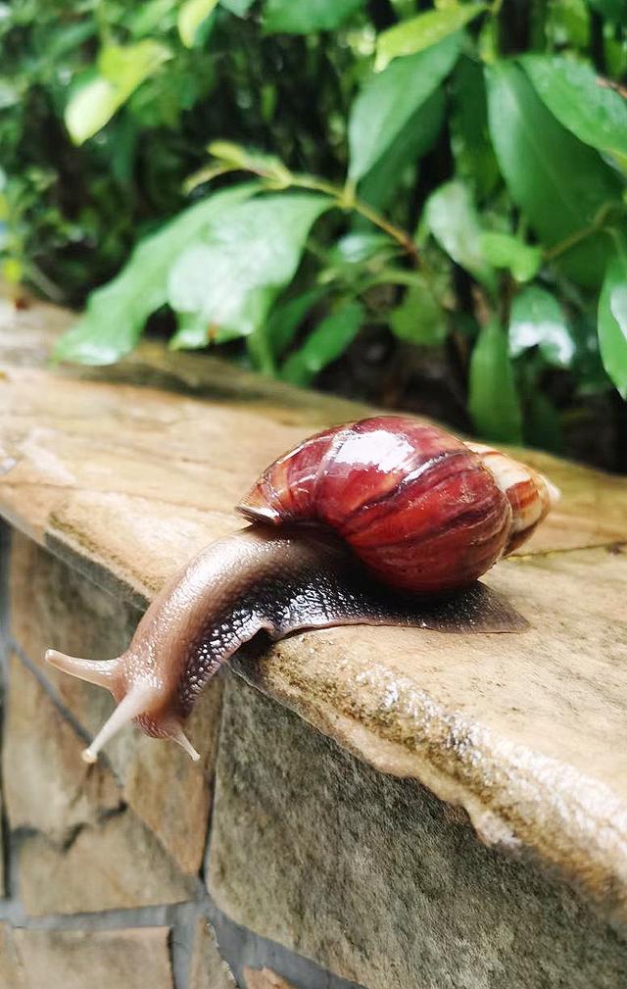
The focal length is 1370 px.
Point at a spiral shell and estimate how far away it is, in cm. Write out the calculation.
Position in the image: (405, 499)
Opposite edges: (263, 477), (541, 519)
Size in pixels = √((541 - 263)² + (519 - 477)²) = 281 px
Physical size ≈ 7.1 cm
Distance from the camera = focal length × physical size / size in pixels = 1370 × 7.1 / 281 = 34.6 cm
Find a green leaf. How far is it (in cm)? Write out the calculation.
Position in the image: (549, 173)
Opposite edges: (496, 64), (601, 279)
Size in pixels = √((601 - 496)² + (279 - 64)²) = 239 px
Physical size ≈ 8.9 cm
Distance from the camera = focal length × physical size / size in pixels = 1370 × 8.9 / 239 = 51.0 cm
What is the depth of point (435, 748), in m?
0.302
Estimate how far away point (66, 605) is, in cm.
45.5
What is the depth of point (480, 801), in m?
0.292
